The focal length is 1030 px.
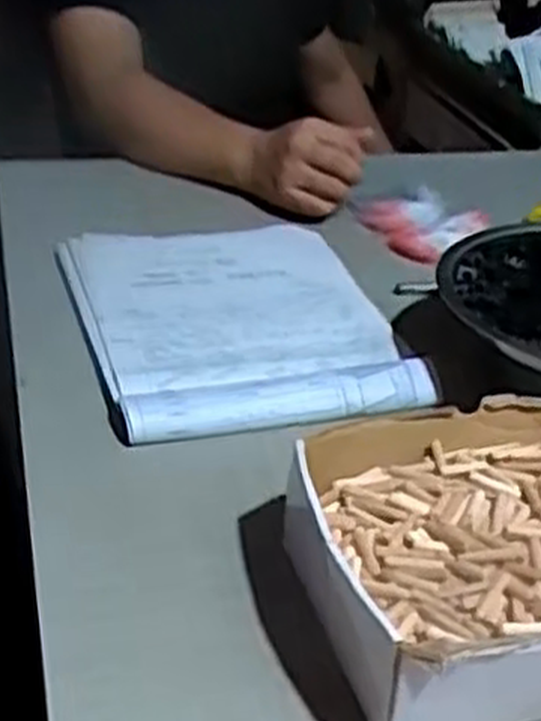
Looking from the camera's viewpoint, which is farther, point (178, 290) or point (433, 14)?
point (433, 14)

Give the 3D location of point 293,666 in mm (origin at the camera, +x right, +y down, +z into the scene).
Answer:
(11, 144, 471)

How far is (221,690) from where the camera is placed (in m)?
0.458

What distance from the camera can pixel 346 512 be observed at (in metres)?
0.532

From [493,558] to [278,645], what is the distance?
0.373ft

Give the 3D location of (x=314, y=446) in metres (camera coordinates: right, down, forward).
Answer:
(0.023, 0.046, 0.537)

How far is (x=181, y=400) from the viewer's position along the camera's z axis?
2.123ft

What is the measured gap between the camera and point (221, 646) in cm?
48.1

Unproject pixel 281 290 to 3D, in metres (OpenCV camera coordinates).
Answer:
(0.010, -0.052, 0.813)

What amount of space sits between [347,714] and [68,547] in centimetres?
17.4

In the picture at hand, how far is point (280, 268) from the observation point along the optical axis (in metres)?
0.830

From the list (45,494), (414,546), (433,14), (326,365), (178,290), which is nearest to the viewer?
(414,546)

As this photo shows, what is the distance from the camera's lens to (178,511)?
1.854 ft

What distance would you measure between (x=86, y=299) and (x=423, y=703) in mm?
439

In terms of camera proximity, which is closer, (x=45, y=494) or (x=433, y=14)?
(x=45, y=494)

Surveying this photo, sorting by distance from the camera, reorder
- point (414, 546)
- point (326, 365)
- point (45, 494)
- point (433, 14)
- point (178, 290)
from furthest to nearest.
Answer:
point (433, 14) > point (178, 290) > point (326, 365) > point (45, 494) > point (414, 546)

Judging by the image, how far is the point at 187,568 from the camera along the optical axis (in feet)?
1.725

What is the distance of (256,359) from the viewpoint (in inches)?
27.79

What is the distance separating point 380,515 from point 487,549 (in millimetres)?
59

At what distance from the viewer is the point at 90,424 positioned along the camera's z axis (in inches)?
25.00

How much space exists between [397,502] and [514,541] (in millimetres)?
65

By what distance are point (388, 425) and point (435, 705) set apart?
17.7 cm
